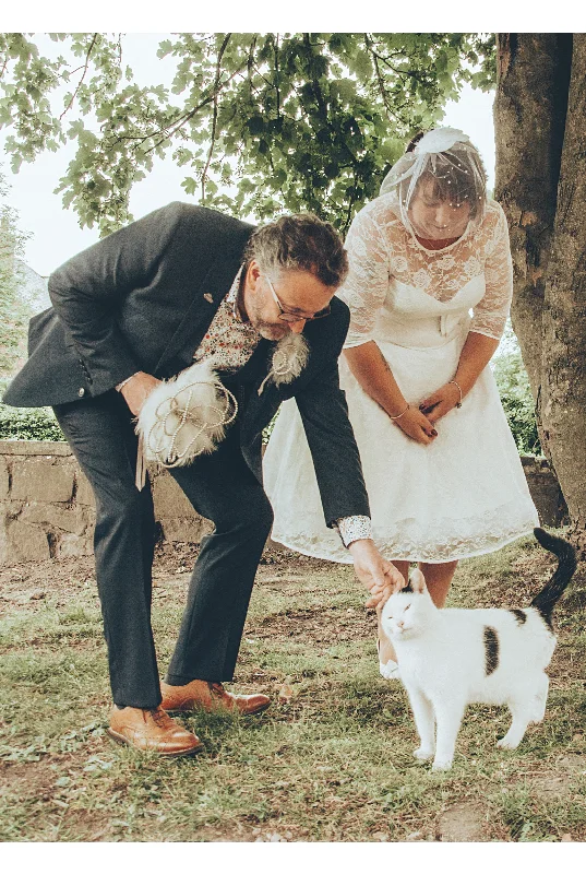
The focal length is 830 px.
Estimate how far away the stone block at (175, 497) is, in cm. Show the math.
Edges: (165, 471), (195, 518)
Real size ≈ 29.3 cm
Size in the image = √((195 - 165)² + (518 - 471)²) = 56 px
Depth = focal length · real size / size in the image = 830 · 29.3 / 56 = 434.3 cm
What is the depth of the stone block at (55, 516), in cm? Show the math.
Edges: (17, 513), (93, 522)
Real size ≈ 39.5 cm
Size in the image = √((93 - 17)² + (522 - 513)²) = 77 px
Depth = focal length · real size / size in the image = 830 · 39.5 / 77 = 425.8 cm
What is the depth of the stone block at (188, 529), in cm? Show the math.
Edges: (162, 533), (213, 527)
Real size ≈ 27.0 cm
Size in the image = √((213 - 162)² + (533 - 527)²) = 51 px
Depth = focal length · real size / size in the image = 830 · 27.0 / 51 = 439.4 cm
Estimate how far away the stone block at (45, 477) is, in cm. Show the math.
Edges: (10, 480), (75, 480)
Real size ≈ 33.8 cm
Size in the image = 75 - 10 = 65 px
Depth = focal length · real size / size in the image = 830 · 33.8 / 65 = 431.6 cm
